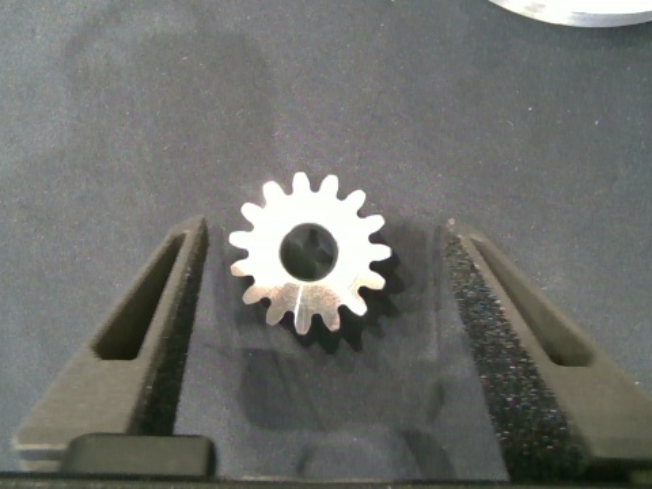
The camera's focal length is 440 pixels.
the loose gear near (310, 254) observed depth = 0.139 metres
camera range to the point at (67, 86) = 0.136 metres
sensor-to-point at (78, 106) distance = 0.137 metres
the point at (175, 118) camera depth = 0.139 metres
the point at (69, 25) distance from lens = 0.137 metres
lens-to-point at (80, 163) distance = 0.136 metres
